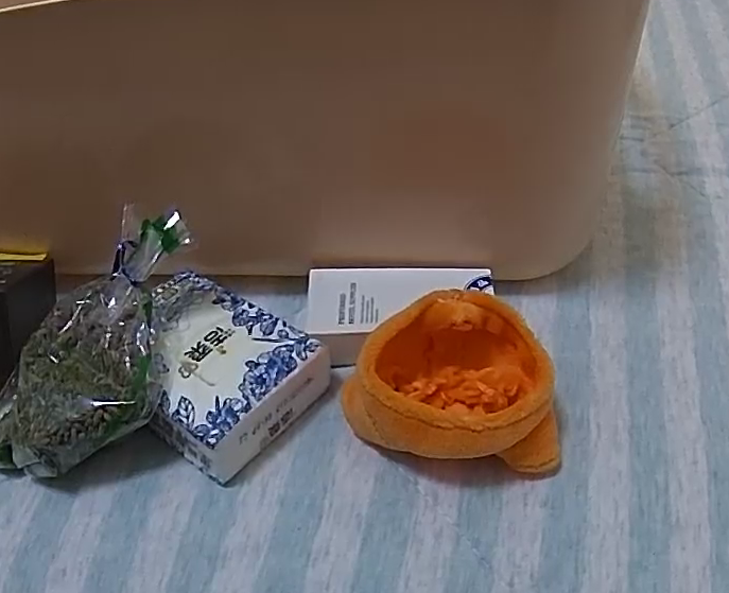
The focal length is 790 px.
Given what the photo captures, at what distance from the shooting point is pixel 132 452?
228 mm

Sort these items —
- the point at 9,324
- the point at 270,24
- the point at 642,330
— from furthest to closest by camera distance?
the point at 642,330, the point at 9,324, the point at 270,24

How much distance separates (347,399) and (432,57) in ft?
0.32

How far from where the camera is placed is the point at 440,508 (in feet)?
0.68

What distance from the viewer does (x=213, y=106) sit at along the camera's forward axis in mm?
222

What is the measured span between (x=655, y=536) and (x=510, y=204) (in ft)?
0.35

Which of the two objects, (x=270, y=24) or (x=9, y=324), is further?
(x=9, y=324)

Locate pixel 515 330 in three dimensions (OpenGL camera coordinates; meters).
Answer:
(0.043, -0.009, -0.223)

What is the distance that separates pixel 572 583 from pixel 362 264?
12.3 cm

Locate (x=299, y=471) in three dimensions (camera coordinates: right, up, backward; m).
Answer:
(-0.018, -0.049, -0.219)

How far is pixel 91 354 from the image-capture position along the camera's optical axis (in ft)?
0.71

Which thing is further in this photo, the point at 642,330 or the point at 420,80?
the point at 642,330

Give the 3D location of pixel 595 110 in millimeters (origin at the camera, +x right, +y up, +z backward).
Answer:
(67, 56, -221)

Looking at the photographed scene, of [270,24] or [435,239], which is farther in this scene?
[435,239]

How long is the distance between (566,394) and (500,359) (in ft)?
0.09

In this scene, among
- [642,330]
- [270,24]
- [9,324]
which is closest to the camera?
[270,24]

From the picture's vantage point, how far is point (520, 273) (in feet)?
0.86

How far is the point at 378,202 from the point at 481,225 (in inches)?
1.29

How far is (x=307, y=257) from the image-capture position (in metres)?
0.26

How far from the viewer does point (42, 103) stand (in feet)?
0.73

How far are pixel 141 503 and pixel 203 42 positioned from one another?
13.1 cm

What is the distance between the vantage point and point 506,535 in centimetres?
20.2

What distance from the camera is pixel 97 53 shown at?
209mm
